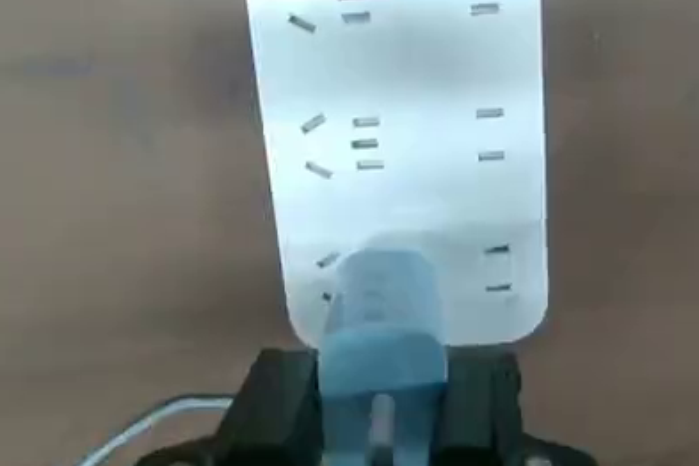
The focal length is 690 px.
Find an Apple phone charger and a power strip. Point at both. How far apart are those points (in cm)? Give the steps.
Apple phone charger: pixel (379, 349), depth ≈ 12.9 cm
Power strip: pixel (386, 2), depth ≈ 18.8 cm
Gap in the image plane ≈ 7.9 cm
Depth gap = 18.8 - 12.9 = 5.9 cm
Total distance = sqrt(gap in the image plane^2 + depth gap^2) = sqrt(7.9^2 + 5.9^2) = 9.9 cm
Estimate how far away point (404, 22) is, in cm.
18.9
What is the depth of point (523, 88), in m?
0.19
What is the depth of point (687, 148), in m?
0.22
